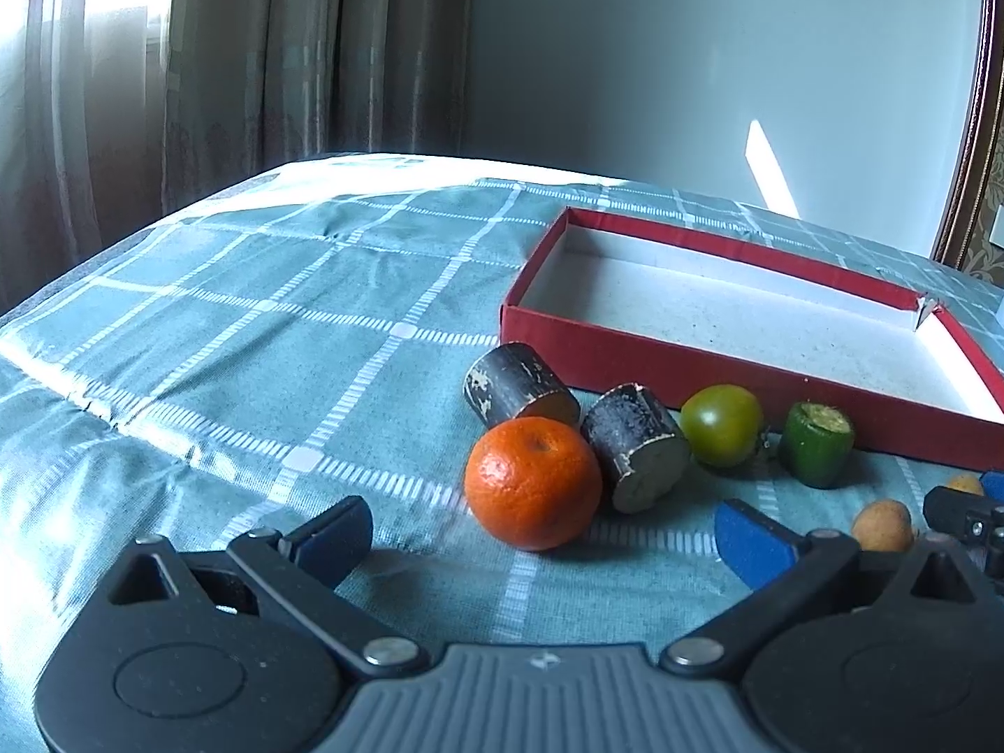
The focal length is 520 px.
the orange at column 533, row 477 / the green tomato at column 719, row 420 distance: 8.4 cm
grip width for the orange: 4.3 cm
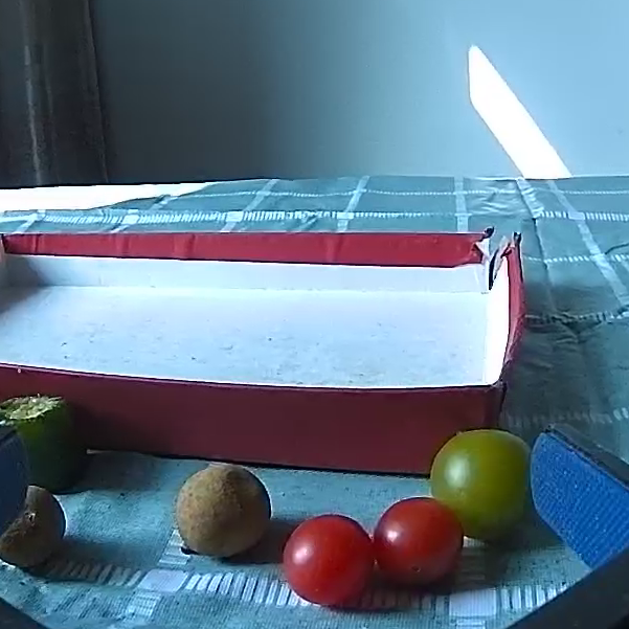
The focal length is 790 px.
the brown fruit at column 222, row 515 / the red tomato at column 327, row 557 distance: 3.8 cm
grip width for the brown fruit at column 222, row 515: 2.9 cm
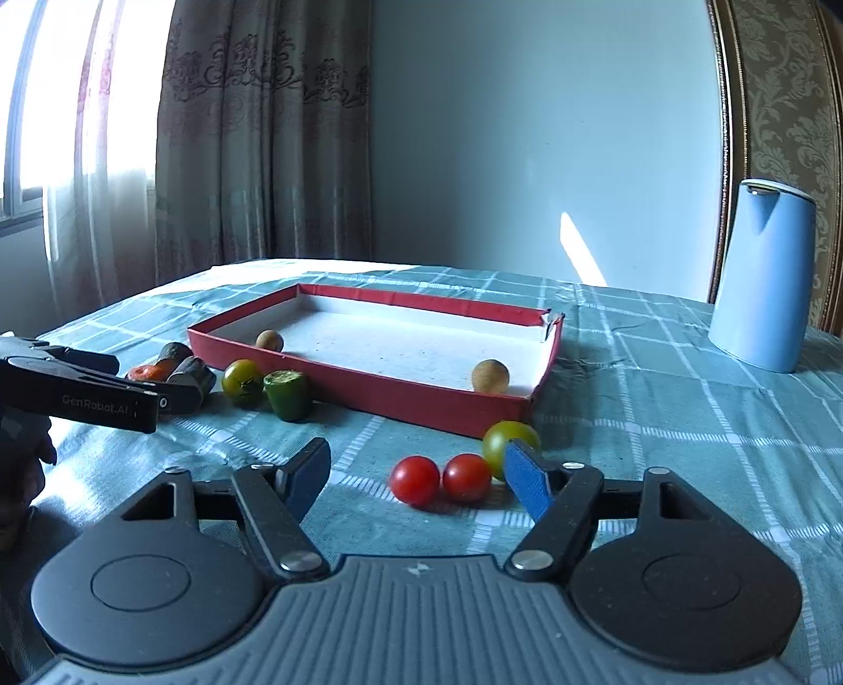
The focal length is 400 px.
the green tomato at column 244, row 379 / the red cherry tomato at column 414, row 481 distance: 16.0 cm
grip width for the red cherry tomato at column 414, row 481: 2.5 cm
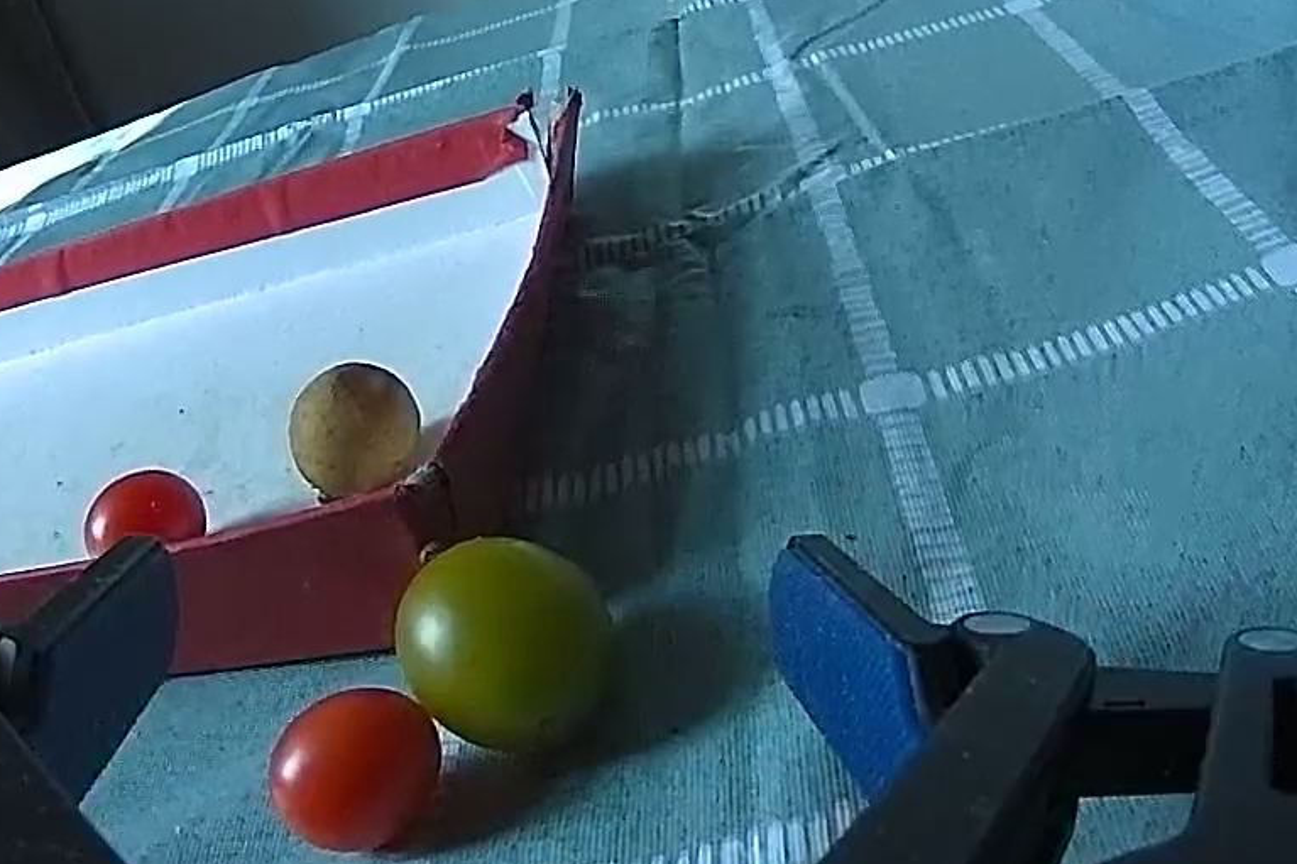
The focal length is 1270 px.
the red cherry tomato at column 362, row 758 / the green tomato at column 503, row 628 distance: 2.9 cm
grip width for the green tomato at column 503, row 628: 3.2 cm
